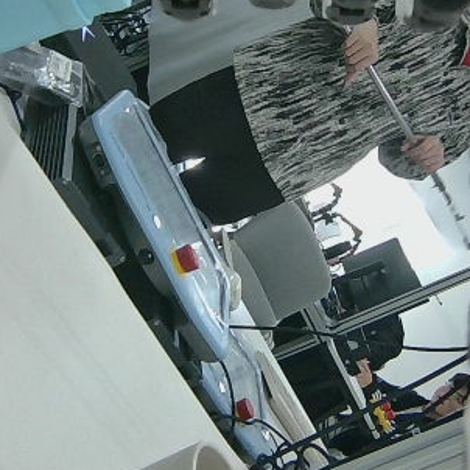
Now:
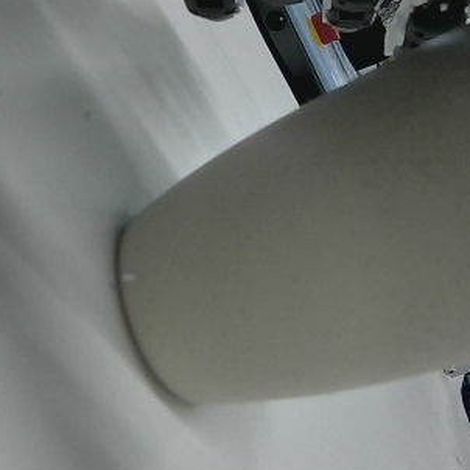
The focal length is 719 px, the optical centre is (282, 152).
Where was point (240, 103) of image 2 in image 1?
[97, 383]
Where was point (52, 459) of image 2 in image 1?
out of view
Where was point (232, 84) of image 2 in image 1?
[91, 370]
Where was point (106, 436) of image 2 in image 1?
out of view
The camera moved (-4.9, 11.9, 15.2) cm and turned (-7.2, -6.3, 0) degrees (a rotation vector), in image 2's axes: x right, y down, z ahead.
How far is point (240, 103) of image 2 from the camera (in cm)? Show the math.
In image 1: (97, 383)
Lens distortion: small
With the camera's turn undone = (97, 383) rotated by (7.2, 6.3, 0) degrees = (184, 283)
Shift in y = 283 - 103 = 180 px
Pixels from centre = 283 - 152 = 131 px
Depth = (focal length * move down - pixels from centre * move ahead) / shift = (719 * 11.9 - 131 * 15.2) / 180 = (8556.1 - 1991.2) / 180 = 6564.9 / 180 = 36.5 cm
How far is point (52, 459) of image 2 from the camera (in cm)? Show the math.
In image 1: out of view, so can't triangulate
Estimated depth: about 13.0 cm
